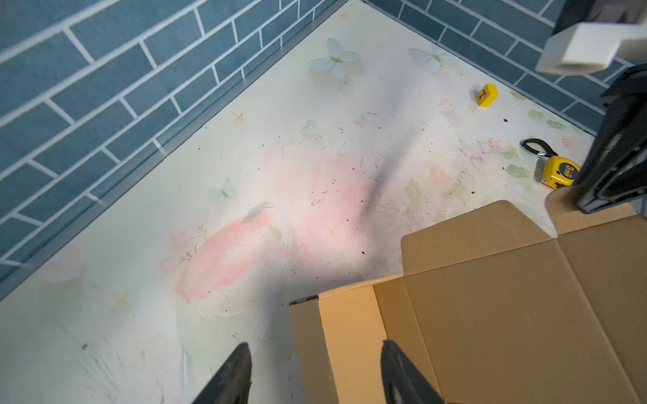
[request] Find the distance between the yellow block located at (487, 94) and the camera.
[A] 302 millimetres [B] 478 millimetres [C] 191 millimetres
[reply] B
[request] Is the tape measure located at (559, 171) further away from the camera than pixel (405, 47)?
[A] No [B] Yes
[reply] A
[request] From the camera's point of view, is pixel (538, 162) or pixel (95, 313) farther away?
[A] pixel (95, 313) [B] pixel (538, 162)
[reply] B
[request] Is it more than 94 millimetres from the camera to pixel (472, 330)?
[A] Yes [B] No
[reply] A
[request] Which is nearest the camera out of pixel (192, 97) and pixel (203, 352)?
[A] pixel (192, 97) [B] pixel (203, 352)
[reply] B
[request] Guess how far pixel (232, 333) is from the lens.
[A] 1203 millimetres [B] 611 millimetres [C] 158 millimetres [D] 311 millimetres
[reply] D
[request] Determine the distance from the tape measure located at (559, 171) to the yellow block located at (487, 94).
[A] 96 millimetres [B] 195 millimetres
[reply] B
